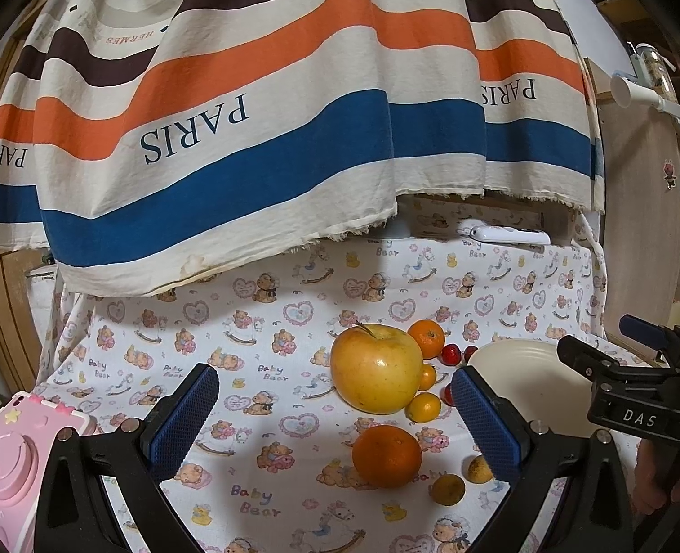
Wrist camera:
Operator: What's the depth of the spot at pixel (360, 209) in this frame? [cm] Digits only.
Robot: 20.9
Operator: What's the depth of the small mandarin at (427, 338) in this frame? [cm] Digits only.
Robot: 31.7
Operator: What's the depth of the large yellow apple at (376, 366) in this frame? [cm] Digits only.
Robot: 21.8
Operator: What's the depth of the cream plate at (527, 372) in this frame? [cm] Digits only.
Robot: 26.5
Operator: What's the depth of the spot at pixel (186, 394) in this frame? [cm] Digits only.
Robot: 7.9
